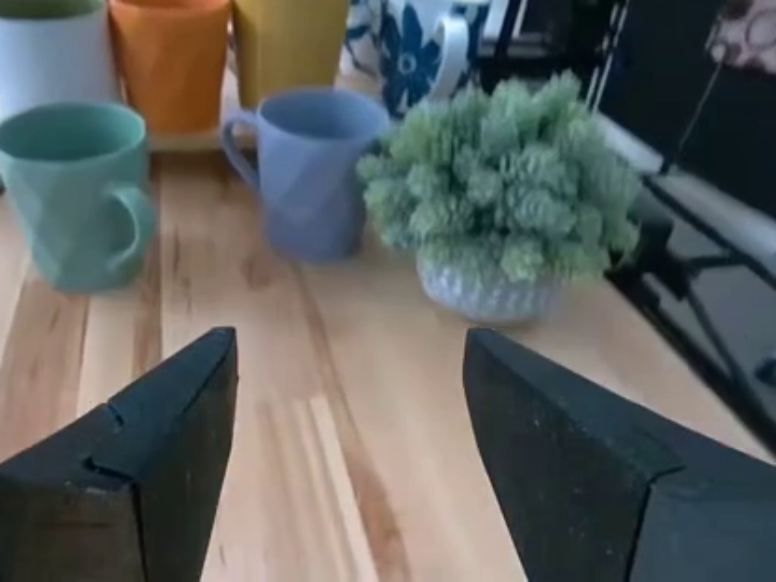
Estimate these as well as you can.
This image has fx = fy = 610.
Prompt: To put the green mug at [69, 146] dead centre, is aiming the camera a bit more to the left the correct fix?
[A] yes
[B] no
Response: A

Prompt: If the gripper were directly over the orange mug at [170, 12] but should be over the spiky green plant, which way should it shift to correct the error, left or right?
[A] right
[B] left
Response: A

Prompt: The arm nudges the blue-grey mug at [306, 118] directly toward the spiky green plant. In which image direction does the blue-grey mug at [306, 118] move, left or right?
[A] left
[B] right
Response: B

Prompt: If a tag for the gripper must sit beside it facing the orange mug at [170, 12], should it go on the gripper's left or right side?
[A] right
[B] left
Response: B

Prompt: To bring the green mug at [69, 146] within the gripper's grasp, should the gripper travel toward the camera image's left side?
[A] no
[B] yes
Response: B

